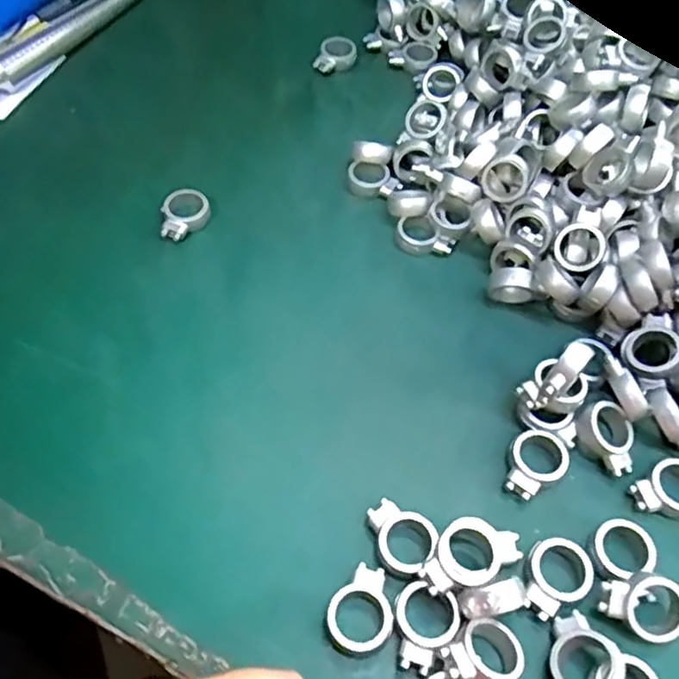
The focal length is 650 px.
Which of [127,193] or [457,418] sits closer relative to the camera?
[457,418]

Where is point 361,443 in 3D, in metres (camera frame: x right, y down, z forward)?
(0.011, 0.050, 0.314)

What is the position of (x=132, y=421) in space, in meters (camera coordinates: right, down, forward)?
(-0.099, 0.039, 0.313)

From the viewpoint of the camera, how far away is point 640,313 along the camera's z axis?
329 millimetres

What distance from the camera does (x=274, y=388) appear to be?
1.067ft

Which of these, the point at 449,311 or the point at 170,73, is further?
the point at 170,73

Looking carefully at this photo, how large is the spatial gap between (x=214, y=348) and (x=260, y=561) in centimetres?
11.1

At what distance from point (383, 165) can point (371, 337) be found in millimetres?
117

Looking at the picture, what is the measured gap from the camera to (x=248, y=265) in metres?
0.368

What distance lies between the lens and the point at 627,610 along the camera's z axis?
0.863ft

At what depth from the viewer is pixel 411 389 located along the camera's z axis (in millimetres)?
332

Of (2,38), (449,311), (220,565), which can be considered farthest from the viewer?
(2,38)

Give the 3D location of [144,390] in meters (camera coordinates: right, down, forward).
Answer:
(-0.096, 0.025, 0.322)

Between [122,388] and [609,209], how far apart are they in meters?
0.271

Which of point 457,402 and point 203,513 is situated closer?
point 203,513

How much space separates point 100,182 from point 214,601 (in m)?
0.254

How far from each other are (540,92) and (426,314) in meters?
0.160

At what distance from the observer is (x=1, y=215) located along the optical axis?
378 millimetres

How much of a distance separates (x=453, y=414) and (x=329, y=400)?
62mm

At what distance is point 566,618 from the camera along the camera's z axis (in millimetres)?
267

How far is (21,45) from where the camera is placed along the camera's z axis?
1.411 ft

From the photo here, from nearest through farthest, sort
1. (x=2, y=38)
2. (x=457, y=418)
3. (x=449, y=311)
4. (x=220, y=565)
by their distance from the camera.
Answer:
(x=220, y=565) < (x=457, y=418) < (x=449, y=311) < (x=2, y=38)

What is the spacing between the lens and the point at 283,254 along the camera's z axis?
37.4 centimetres
